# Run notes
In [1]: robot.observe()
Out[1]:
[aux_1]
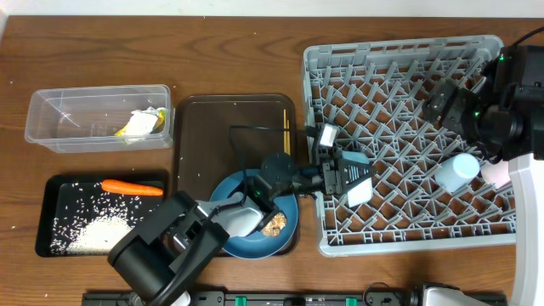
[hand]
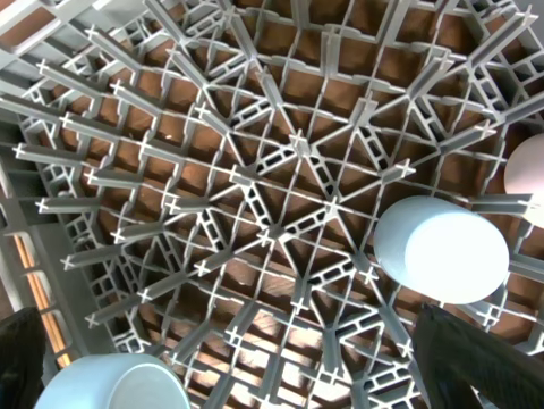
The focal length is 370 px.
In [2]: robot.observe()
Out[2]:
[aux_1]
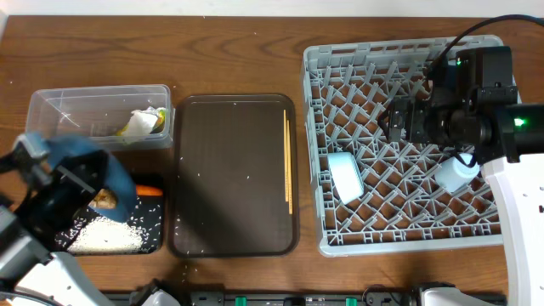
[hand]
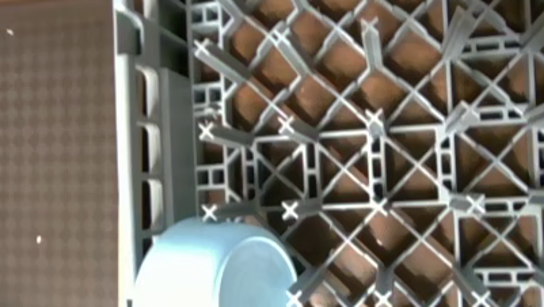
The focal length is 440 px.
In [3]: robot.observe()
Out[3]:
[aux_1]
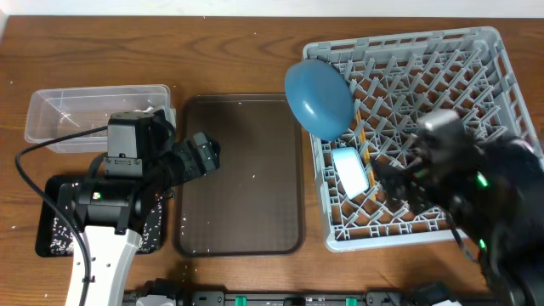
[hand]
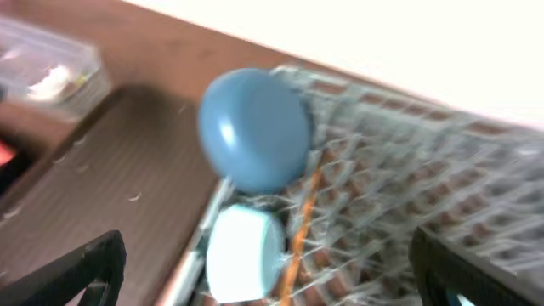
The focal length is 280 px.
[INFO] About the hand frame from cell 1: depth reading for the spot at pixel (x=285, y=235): 333 millimetres
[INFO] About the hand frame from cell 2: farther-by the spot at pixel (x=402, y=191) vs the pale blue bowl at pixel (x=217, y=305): 87 millimetres
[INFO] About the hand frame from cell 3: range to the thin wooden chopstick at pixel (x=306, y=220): 432 millimetres
